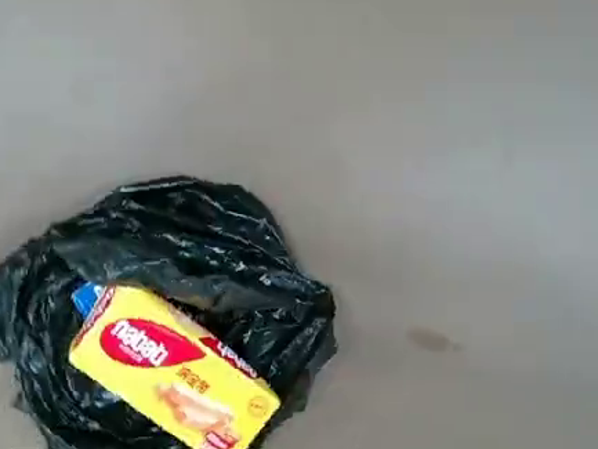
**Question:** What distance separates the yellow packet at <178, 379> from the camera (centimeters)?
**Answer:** Roughly 53.3 cm from the viewpoint.

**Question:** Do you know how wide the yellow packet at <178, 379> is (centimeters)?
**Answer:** 10.4 cm or so.

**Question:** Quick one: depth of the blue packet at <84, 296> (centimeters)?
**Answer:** It's about 54.1 cm away.

